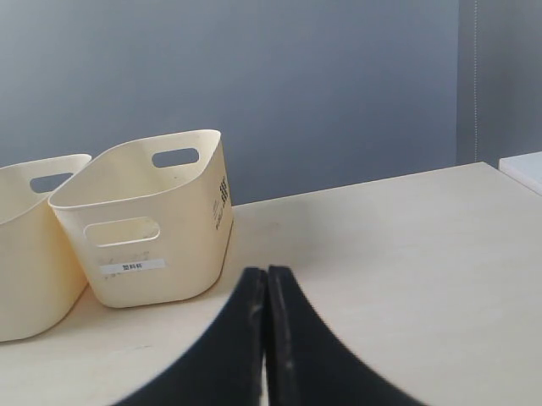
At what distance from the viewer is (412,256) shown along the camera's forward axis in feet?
1.618

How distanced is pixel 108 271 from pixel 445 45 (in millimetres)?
823

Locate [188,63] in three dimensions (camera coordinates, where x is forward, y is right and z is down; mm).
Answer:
(903, -175, -262)

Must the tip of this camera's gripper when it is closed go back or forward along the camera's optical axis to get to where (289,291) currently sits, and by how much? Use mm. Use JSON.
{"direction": "back", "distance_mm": 20}

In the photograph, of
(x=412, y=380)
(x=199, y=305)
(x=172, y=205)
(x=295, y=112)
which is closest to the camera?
(x=412, y=380)

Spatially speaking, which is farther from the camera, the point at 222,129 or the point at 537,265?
the point at 222,129

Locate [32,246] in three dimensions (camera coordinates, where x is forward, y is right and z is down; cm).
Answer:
(44.2, -24.9, 6.4)

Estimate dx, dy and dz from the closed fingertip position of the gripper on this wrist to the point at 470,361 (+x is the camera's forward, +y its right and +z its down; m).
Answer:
(0.227, 0.166, 0.114)

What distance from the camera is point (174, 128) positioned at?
3.147 ft

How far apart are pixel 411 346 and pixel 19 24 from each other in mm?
931

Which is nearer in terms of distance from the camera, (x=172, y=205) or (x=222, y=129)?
(x=172, y=205)

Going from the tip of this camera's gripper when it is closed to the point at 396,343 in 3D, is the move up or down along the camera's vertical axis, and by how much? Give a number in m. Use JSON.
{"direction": "down", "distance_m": 0.111}

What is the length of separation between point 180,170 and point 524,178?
0.518 m

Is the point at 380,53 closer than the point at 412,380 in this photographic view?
No

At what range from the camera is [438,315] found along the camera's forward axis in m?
0.401

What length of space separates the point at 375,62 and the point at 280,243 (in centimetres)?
54.0

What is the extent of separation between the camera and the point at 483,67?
87.4 centimetres

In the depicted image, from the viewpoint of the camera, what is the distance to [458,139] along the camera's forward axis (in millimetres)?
994

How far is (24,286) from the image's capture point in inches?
17.56

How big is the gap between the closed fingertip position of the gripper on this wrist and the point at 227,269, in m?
0.426

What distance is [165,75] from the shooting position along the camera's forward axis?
0.912 meters

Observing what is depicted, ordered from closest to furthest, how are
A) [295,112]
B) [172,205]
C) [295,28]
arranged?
[172,205] < [295,28] < [295,112]

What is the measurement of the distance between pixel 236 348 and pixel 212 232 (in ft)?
1.396

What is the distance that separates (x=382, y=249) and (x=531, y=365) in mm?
206

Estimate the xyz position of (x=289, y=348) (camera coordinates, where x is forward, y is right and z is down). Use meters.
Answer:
(0.077, 0.004, 0.030)

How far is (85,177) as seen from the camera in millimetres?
546

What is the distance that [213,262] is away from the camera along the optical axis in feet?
1.643
